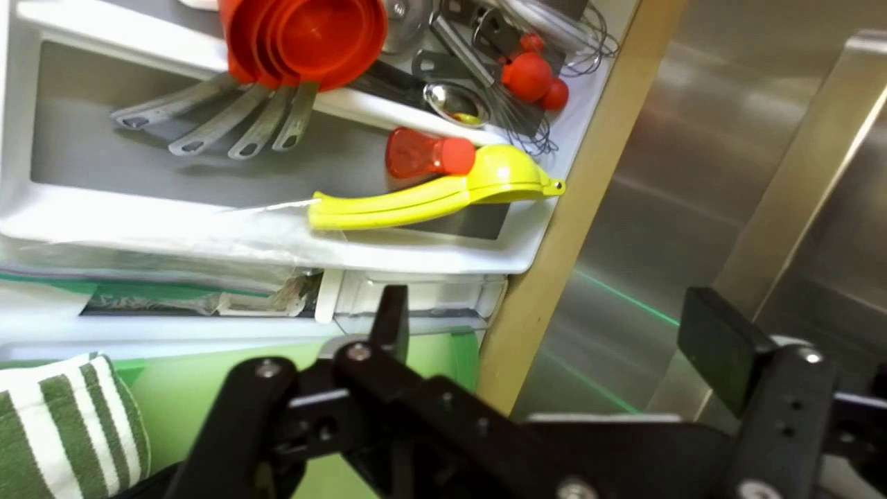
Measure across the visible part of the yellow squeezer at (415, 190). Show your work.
Physical size ≈ 20.6 cm
Endpoints: (308, 211), (539, 167)
Size in the image = sqrt((539 - 308)^2 + (211 - 167)^2) = 235 px
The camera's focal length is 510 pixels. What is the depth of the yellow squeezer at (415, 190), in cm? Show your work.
Depth = focal length * physical size / size in the image = 510 * 20.6 / 235 = 44.7 cm
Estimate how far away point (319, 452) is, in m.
0.12
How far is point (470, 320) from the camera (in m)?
0.53
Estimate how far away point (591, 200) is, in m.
0.50
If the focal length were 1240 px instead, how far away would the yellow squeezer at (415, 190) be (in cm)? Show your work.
Depth = focal length * physical size / size in the image = 1240 * 20.6 / 235 = 108.7 cm
